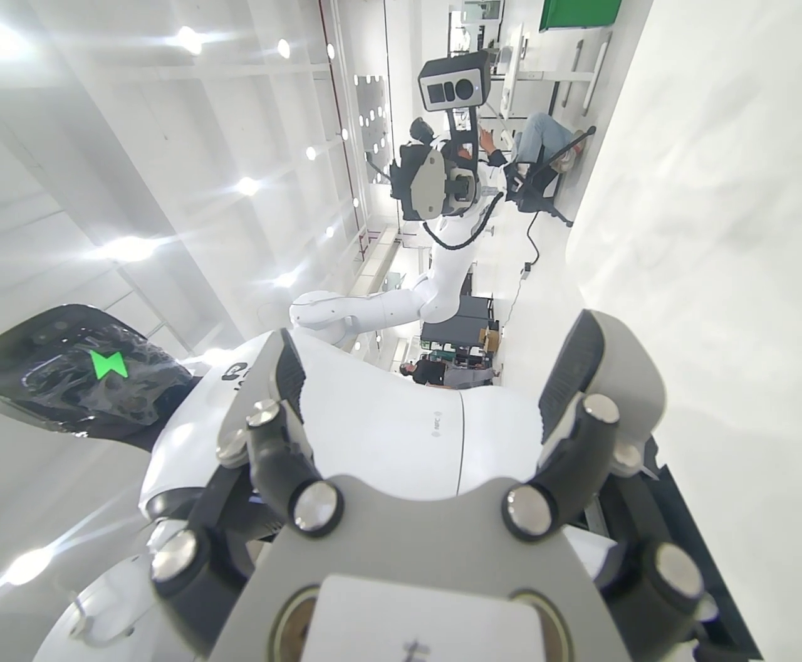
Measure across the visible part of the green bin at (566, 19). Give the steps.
True size ≈ 48.6 cm
Edge pixels: (541, 15), (616, 15)
Apparent size = 616 − 541 = 75 px
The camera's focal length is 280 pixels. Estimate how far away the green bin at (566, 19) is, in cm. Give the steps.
Distance from the camera = focal length × true size ÷ apparent size = 280 × 48.6 ÷ 75 = 181.4 cm
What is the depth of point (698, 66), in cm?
31.9
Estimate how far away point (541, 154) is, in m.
2.072
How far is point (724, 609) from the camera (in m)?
0.474
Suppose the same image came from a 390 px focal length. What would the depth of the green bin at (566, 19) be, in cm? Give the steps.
Distance from the camera = focal length × true size ÷ apparent size = 390 × 48.6 ÷ 75 = 252.7 cm
